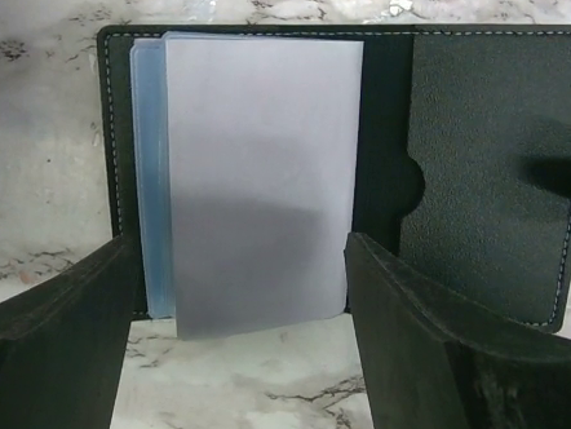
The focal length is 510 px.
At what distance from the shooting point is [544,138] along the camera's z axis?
6.47 inches

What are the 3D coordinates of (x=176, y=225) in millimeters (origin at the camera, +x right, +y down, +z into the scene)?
(-35, 3, 160)

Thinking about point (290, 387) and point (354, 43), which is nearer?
point (354, 43)

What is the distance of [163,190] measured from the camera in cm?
16.4

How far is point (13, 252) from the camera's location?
0.595ft

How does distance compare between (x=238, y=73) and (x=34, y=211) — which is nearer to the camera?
(x=238, y=73)

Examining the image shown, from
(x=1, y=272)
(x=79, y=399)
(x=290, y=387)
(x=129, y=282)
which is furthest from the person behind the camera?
(x=290, y=387)

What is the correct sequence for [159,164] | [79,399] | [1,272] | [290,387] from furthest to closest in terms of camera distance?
[290,387] → [1,272] → [159,164] → [79,399]

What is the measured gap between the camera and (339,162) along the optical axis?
0.170 metres

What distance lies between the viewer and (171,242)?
0.169 metres

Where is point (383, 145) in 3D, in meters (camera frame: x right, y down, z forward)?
(0.032, -0.023, 0.168)

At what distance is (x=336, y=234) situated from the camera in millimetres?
177

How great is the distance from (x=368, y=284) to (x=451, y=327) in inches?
1.65

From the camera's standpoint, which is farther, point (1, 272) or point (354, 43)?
point (1, 272)

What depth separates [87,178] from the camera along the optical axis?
0.174 metres

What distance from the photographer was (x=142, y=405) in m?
0.207

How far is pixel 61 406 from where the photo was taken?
9.3 cm

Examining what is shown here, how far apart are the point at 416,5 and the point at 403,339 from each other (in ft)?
0.380

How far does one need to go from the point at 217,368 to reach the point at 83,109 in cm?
11.1

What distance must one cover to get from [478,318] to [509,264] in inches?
4.00

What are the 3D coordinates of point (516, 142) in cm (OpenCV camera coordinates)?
(7.4, -2.3, 16.5)

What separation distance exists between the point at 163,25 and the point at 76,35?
2.9 centimetres
